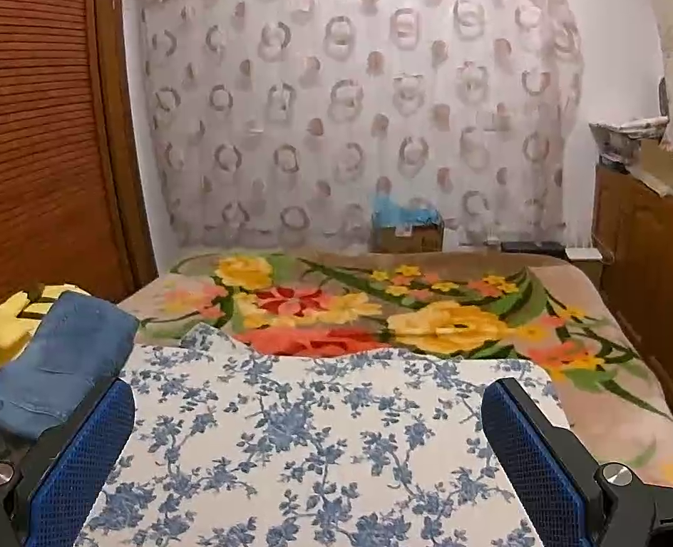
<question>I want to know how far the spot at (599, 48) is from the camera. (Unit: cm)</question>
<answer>171 cm</answer>
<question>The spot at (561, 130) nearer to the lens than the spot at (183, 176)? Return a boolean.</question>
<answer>true</answer>
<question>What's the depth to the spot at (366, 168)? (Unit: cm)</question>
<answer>213 cm</answer>
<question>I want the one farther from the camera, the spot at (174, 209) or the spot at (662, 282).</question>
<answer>the spot at (174, 209)</answer>
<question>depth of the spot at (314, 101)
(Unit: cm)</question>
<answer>204 cm</answer>
